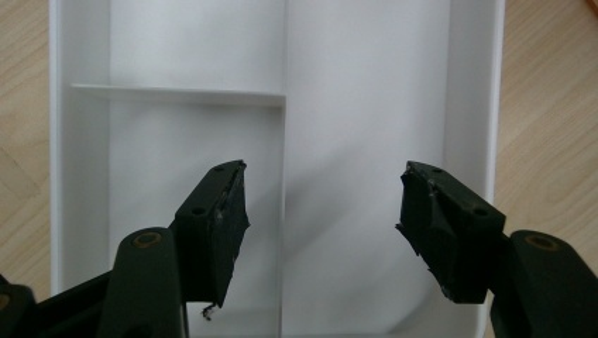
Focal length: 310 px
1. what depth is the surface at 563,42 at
147 mm
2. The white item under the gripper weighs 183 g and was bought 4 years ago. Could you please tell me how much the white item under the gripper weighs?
It weighs 183 g.
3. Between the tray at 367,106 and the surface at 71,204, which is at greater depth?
the tray at 367,106
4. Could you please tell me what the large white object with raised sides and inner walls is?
It is a tray divided into compartments.
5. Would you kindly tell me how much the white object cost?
I'm sorry, but I can't tell its price from the photo.
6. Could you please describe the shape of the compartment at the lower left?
Roughly rectangular
